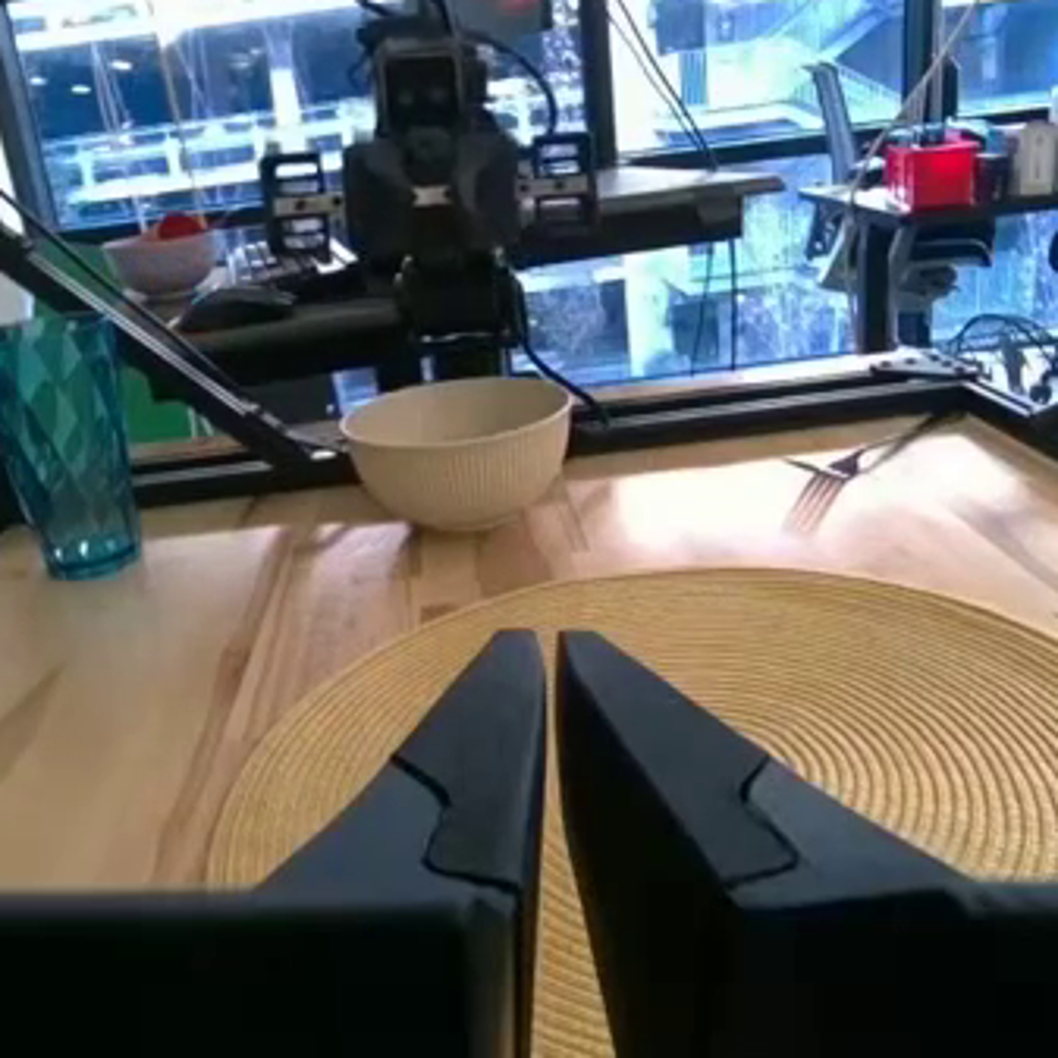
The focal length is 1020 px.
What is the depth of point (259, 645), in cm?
53.6
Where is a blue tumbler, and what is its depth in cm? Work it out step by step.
Location: (42, 362)
Edge pixels: (34, 320), (69, 578)
Size in pixels = √((69 − 34)² + (578 − 320)²) = 260 px
Real size ≈ 16.4 cm
Depth = focal length × real size / size in pixels = 1020 × 16.4 / 260 = 64.3 cm
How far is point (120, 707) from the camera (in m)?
0.49
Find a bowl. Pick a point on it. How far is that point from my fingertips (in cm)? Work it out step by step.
Where the fingertips would meet: pixel (563, 665), depth ≈ 10.9 cm
Bowl: pixel (453, 472), depth ≈ 61.1 cm
Forward = object depth − fingertip depth = 61.1 − 10.9 = 50.2 cm
Right of the fingertips ≈ -1.7 cm
Down from the fingertips ≈ -3.0 cm
Distance = √(forward² + right² + down²) = √(50.2² + (-1.7)² + (-3.0)²) = 50.3 cm
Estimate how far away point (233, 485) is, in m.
0.77
